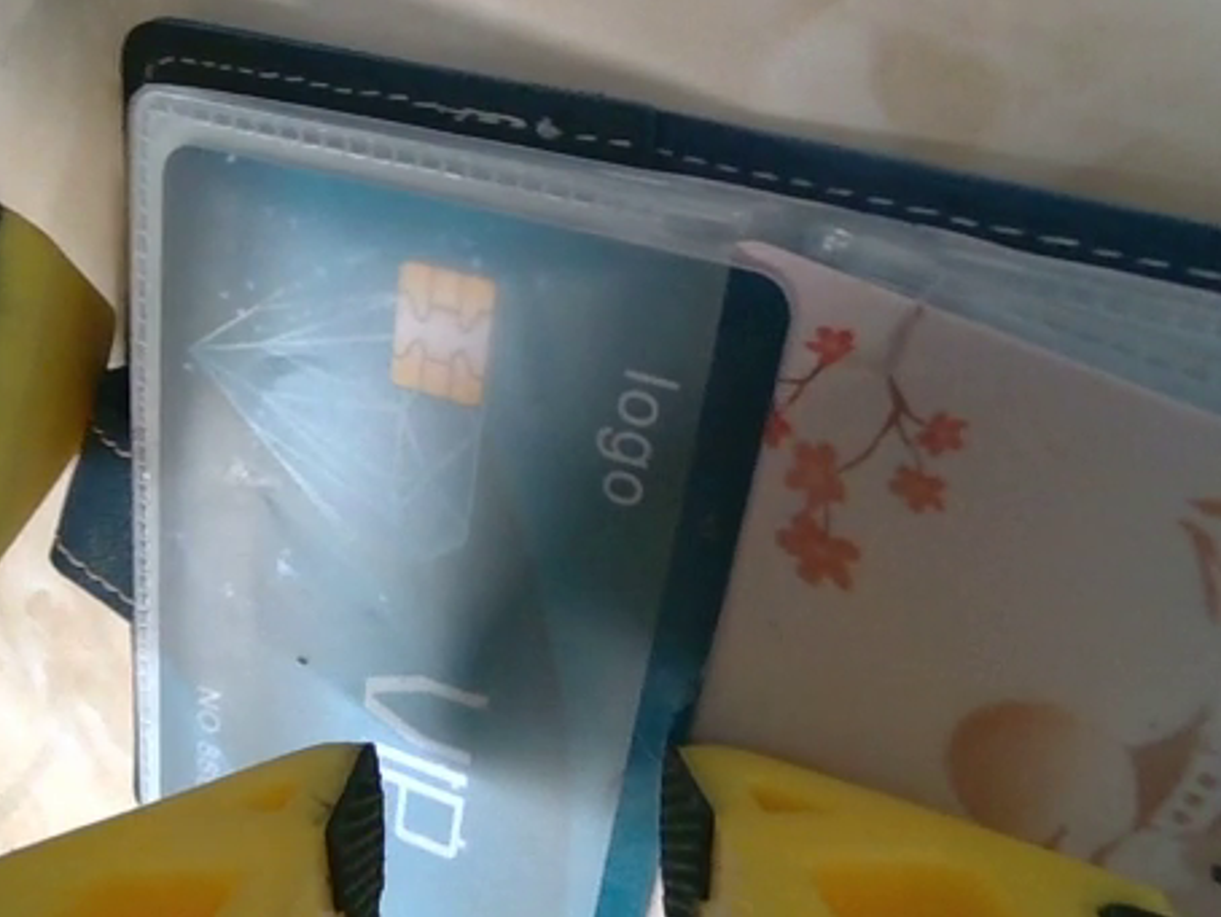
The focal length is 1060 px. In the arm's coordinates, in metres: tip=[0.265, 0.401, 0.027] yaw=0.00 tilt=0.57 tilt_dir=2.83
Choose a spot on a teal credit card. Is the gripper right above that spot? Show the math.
Teal credit card: pixel (453, 445)
Going straight down, the gripper lands at: (551, 766)
Offset right in the image ≈ -0.010 m
Offset up in the image ≈ 0.030 m
Image right, in the arm's axes = (cos(yaw), sin(yaw)) = (cos(0.00), sin(0.00)) = (1.000, 0.000)
Image up, in the arm's axes = (-sin(yaw), cos(yaw)) = (0.000, 1.000)
Move = offset right × image right + offset up × image up = -0.010 × (1.000, 0.000) + 0.030 × (0.000, 1.000) = (-0.010, 0.030) m
Goal = tip + move = (0.265, 0.401) + (-0.010, 0.030) = (0.255, 0.431) m
Distance to move = √((-0.010)² + 0.030²) = 0.032 m
Lined up (within 0.02 m)? 0.032 ≥ 0.02, so no
